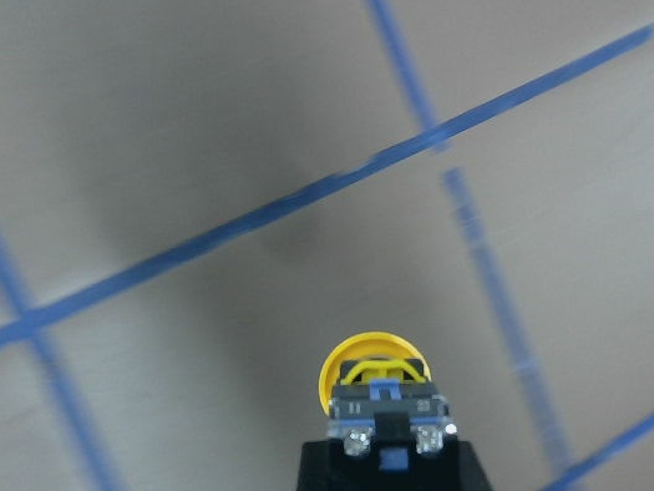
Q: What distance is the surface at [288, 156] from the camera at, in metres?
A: It's 0.296 m away.
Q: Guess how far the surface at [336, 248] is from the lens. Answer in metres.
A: 0.300 m, roughly.
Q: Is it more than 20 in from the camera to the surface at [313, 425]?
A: no
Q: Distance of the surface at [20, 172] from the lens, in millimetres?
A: Looks like 271 mm.
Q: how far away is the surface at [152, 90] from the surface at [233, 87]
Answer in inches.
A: Close to 1.5 in.
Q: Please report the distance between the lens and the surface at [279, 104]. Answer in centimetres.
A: Estimated at 29.5 cm.
